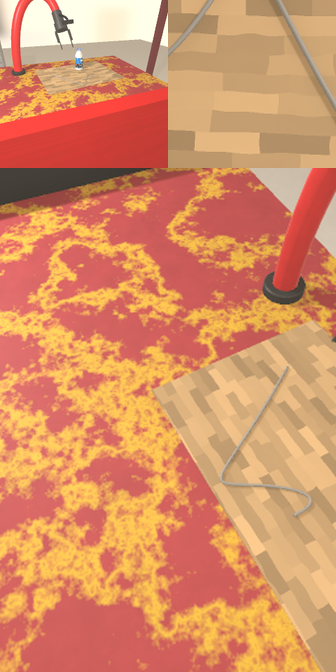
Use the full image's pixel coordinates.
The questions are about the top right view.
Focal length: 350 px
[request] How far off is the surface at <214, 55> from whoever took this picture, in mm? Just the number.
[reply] 332
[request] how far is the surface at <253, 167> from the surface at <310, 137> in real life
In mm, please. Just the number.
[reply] 58
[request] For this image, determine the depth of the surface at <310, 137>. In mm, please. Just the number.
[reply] 316
